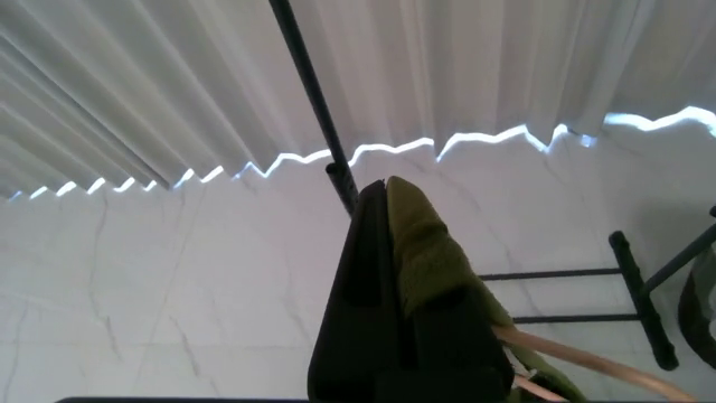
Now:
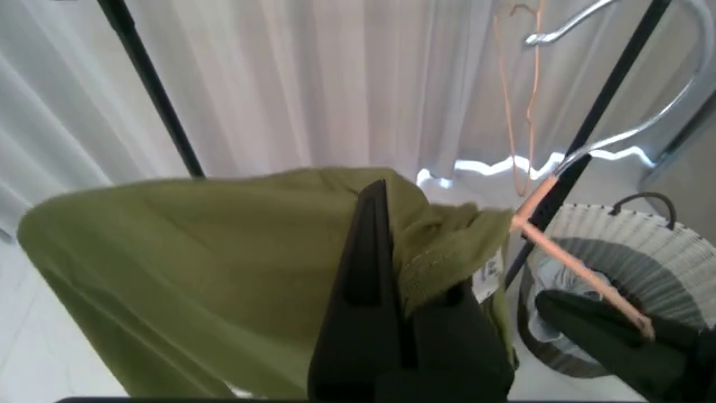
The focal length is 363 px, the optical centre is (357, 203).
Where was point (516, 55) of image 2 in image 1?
out of view
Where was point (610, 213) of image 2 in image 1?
out of view
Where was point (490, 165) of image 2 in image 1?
[653, 119]
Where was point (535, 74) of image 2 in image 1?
out of view
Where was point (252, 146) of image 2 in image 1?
[370, 99]
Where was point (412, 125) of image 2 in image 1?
[554, 73]
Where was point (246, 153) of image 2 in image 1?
[364, 108]
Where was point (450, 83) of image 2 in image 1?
[615, 16]
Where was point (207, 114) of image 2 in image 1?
[328, 67]
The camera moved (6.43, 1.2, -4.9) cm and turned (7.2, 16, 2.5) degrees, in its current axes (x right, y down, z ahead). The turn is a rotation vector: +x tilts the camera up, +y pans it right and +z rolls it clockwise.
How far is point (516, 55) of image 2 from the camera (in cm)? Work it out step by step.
Same point in image 1: out of view, so can't triangulate
Depth ≈ 126.6 cm
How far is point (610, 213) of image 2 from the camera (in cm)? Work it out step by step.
Same point in image 1: out of view, so can't triangulate
Depth ≈ 97.7 cm
